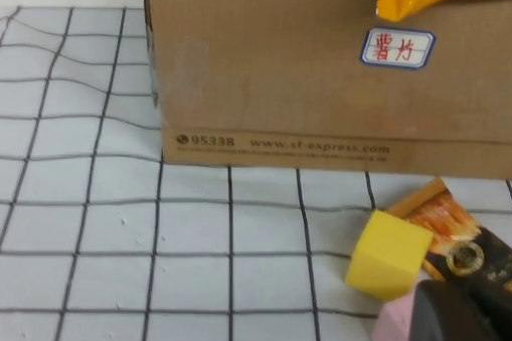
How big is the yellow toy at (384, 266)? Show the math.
Real span ~ 4.8 cm
Opposite edges: (373, 295), (403, 220)
Span in the image = sqrt((403 - 373)**2 + (295 - 220)**2) = 81 px
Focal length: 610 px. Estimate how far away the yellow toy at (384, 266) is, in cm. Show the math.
Depth = focal length * real span / span in the image = 610 * 4.8 / 81 = 36.1 cm
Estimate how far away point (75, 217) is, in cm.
40.6
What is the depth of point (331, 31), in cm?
34.1
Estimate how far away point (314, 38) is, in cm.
34.6
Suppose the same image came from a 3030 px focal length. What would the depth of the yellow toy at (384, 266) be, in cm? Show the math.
Depth = focal length * real span / span in the image = 3030 * 4.8 / 81 = 179.6 cm
